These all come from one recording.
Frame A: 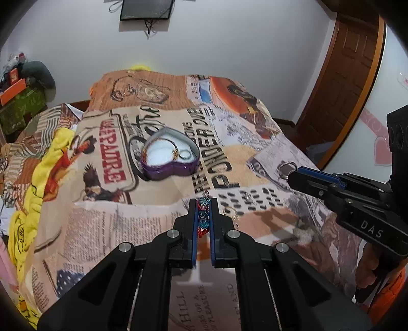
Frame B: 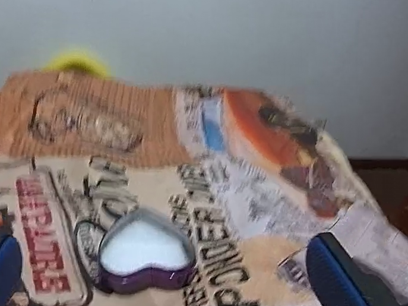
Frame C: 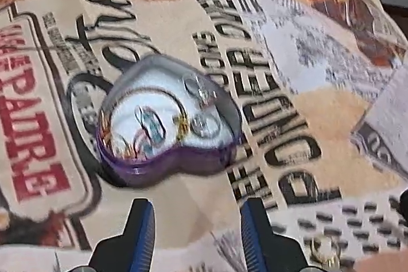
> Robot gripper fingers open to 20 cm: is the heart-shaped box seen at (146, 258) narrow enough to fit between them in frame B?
yes
